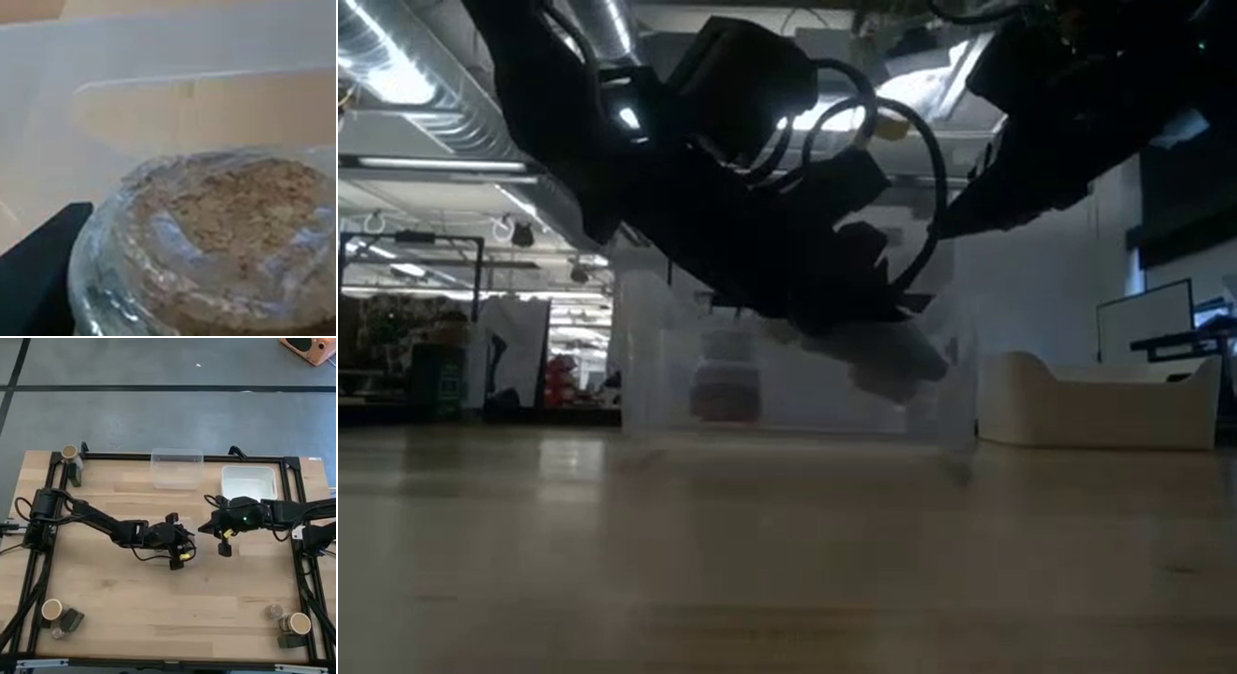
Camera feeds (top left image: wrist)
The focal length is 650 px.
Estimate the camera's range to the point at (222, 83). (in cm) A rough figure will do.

19 centimetres

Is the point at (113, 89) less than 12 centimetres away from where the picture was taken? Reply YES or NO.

NO

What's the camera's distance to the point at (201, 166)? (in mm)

83 millimetres

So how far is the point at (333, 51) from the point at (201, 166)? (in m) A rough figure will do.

0.12 metres

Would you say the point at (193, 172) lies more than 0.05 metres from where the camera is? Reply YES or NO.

YES

